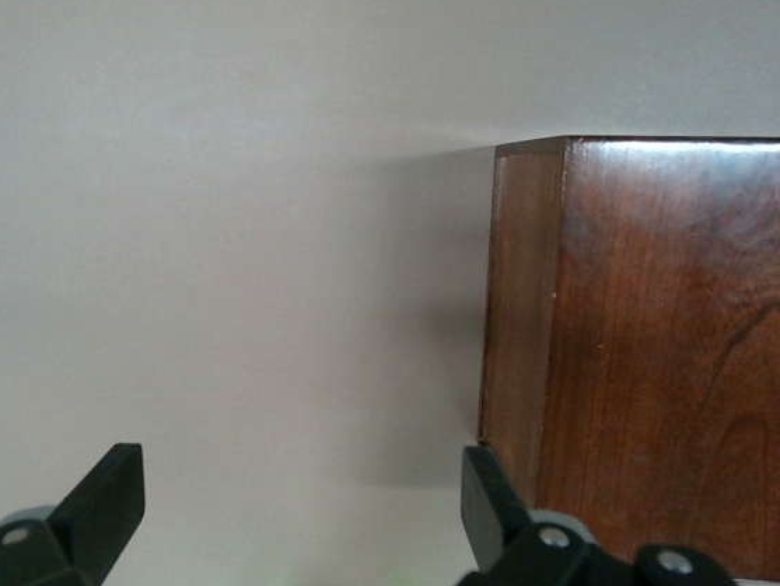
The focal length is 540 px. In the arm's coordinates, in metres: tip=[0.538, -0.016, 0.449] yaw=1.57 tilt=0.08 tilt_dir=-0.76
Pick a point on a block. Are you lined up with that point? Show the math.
Block: at (632, 379)
Going straight down, the gripper lands at: (350, 265)
Gap right in the image: about 0.217 m
Gap up in the image: about -0.059 m
Image right, in the arm's axes = (cos(yaw), sin(yaw)) = (cos(1.57), sin(1.57)) = (0.001, 1.000)
Image up, in the arm's axes = (-sin(yaw), cos(yaw)) = (-1.000, 0.001)
Move = gap right * image right + gap up * image up = 0.217 * (0.001, 1.000) + (-0.059) * (-1.000, 0.001) = (0.059, 0.217) m
New position = tip + move = (0.538, -0.016) + (0.059, 0.217) = (0.597, 0.201) m
Distance to move = sqrt(0.059^2 + 0.217^2) = 0.225 m
Lined up (within 0.02 m)? 0.225 >= 0.02, so no
